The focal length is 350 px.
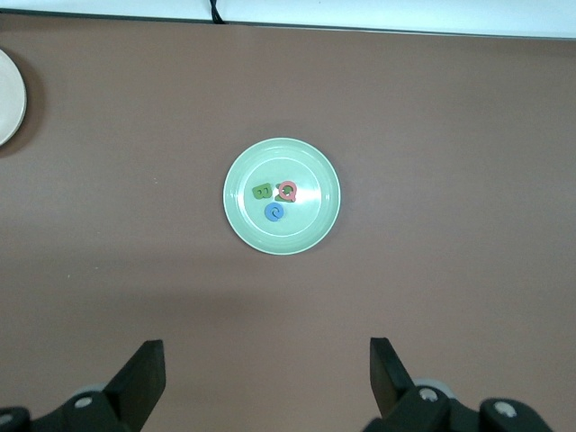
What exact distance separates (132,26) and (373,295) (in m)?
0.640

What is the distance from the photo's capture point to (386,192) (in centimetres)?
61.9

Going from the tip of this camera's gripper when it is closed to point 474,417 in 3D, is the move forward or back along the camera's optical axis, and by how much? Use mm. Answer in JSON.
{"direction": "back", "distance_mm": 65}

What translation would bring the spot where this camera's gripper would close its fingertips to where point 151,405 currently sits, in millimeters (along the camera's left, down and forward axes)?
(42, 12, -32)

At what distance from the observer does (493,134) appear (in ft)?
2.045

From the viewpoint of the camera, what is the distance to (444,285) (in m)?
0.620

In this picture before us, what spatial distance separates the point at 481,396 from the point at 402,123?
0.511 m

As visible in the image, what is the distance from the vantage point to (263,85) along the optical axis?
2.015 feet

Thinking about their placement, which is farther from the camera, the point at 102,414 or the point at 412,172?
the point at 412,172

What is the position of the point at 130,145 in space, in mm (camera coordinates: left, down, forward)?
(280, -127, 608)

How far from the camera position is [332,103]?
617mm

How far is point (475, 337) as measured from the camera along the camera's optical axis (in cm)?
62.1

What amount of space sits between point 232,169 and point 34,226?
14.29 inches

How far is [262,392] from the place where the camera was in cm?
61.3

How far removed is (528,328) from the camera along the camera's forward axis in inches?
24.54

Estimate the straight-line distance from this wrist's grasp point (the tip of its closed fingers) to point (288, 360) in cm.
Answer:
49.0

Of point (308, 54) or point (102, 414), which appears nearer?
point (102, 414)

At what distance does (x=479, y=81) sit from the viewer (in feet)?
2.046

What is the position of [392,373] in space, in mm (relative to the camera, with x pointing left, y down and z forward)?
(-35, 53, 117)

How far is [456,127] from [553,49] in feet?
0.745

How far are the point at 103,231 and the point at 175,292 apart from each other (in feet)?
0.540

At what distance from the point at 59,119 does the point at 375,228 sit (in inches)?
23.16

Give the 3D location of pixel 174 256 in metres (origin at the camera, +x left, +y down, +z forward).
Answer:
(0.203, 0.068, 0.610)

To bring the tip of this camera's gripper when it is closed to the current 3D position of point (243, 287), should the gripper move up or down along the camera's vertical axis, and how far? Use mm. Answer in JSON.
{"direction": "down", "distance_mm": 63}

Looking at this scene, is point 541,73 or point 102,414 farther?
point 541,73
